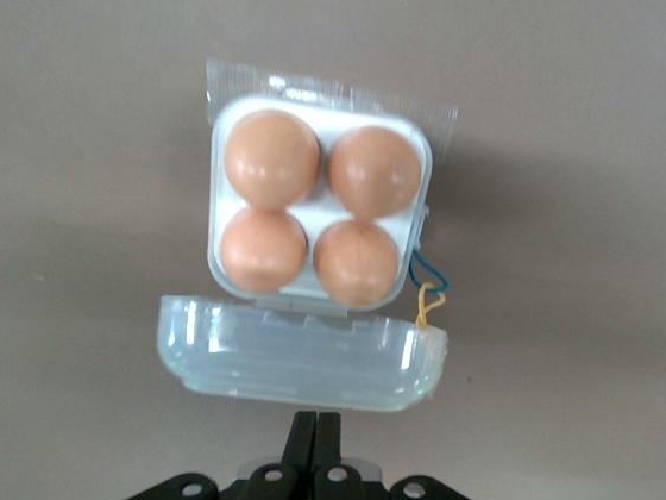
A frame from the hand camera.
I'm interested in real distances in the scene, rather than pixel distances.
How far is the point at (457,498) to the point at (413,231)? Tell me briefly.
0.144 metres
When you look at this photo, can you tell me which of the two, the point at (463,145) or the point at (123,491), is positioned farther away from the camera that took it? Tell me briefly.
The point at (123,491) is the more distant one.
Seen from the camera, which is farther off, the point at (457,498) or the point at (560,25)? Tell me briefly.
the point at (560,25)
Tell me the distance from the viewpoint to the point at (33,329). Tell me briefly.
Approximately 0.286 metres.
